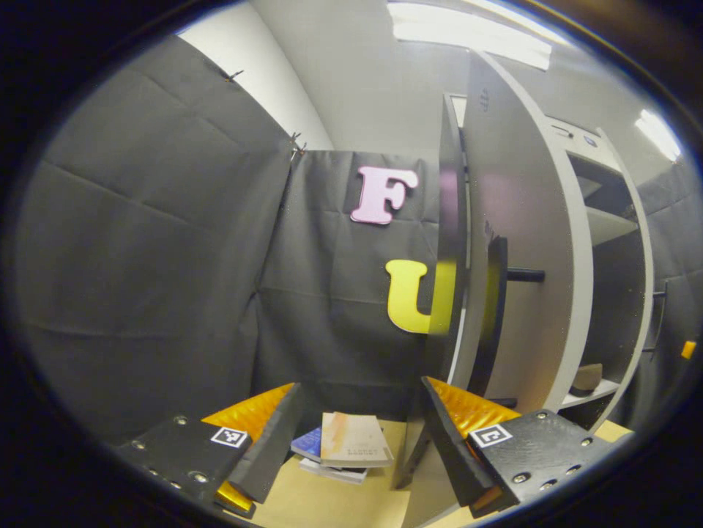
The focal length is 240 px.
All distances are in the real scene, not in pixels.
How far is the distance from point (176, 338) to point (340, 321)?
0.703m

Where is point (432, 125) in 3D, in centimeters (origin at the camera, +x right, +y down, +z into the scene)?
(97.3, -192.6, 226.0)

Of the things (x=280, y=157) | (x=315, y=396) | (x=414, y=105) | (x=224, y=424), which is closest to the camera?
(x=224, y=424)

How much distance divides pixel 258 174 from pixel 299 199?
0.902 ft

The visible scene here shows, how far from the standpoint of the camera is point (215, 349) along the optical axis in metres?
0.751

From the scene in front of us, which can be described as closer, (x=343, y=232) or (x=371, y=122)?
(x=343, y=232)

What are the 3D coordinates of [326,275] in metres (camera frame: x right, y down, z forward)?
(-0.115, 0.060, 1.094)

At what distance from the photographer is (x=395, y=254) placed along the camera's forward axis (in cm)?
113.4

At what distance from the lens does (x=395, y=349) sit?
0.999 meters

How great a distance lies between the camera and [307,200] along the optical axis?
1.201 metres

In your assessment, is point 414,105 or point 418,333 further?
point 414,105

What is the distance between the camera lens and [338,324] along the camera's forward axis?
103.3cm

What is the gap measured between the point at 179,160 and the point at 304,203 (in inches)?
28.07

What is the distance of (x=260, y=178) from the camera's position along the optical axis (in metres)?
1.036

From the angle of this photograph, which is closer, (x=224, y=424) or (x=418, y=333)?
(x=224, y=424)

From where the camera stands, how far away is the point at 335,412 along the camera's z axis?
91.5cm

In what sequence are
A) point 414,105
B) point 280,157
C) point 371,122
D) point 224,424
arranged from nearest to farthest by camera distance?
1. point 224,424
2. point 280,157
3. point 414,105
4. point 371,122

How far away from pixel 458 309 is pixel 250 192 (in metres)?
1.013

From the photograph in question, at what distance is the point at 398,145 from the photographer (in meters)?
2.831

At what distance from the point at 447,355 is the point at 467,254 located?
0.207 m

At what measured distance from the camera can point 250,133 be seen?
35.59 inches

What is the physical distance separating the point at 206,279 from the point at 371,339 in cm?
76.0

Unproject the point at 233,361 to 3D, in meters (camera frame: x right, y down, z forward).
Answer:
(-0.504, 0.466, 0.830)
